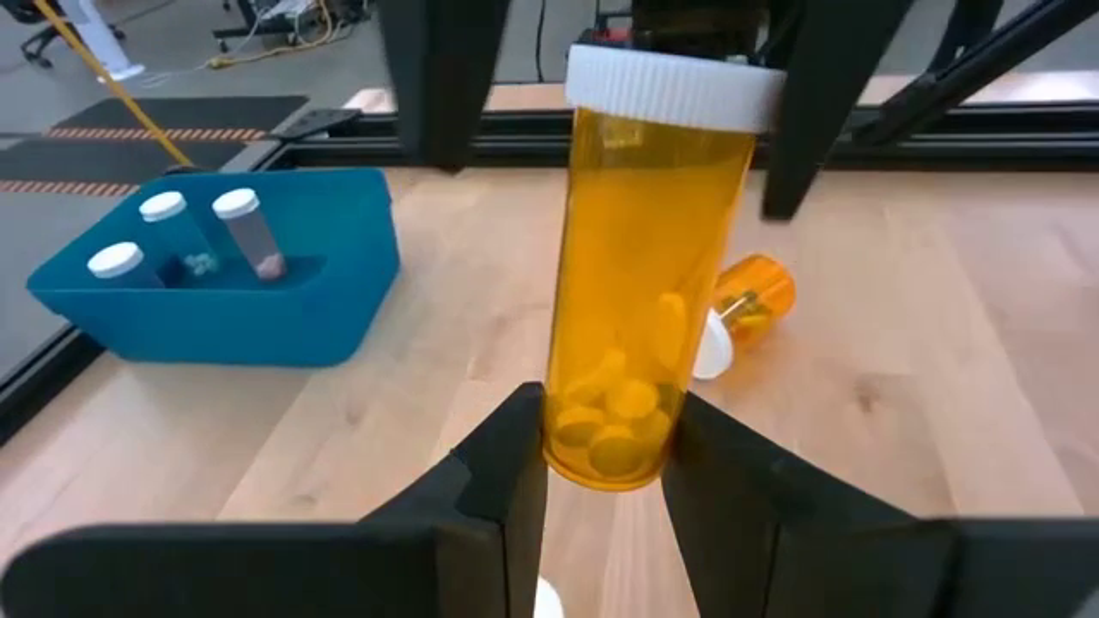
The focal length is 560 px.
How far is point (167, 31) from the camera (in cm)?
407.1
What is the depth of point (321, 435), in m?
0.29
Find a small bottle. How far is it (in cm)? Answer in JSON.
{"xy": [237, 205], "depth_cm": 35.7}
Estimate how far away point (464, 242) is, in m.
0.41
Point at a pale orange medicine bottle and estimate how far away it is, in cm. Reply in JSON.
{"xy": [673, 110], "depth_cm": 6.0}
